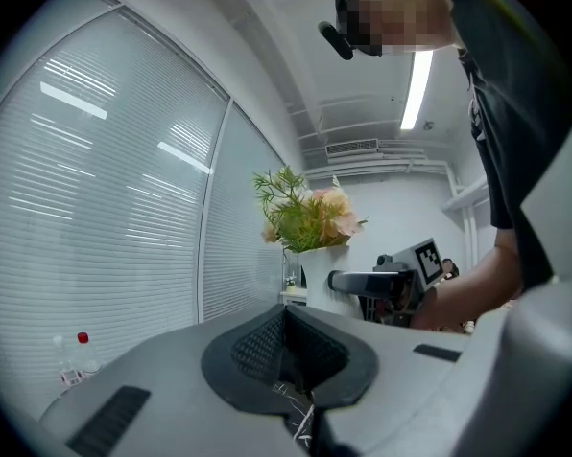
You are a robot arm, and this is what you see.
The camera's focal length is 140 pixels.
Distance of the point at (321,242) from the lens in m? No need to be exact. 0.2 m
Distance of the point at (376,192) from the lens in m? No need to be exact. 2.7 m
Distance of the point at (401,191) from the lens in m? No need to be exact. 2.5 m
